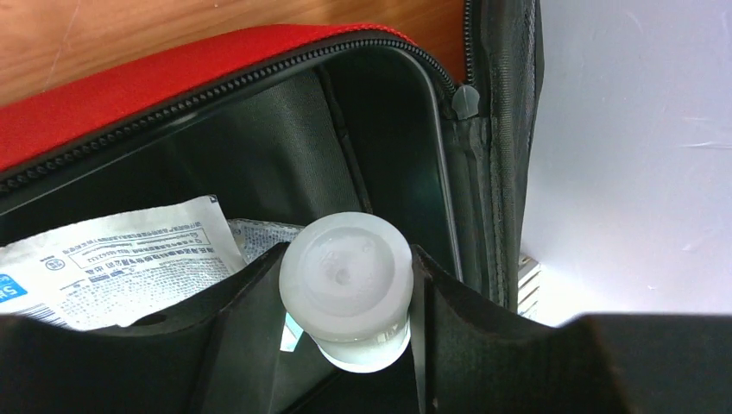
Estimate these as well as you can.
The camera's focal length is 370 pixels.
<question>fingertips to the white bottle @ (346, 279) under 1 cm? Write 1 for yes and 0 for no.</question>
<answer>0</answer>
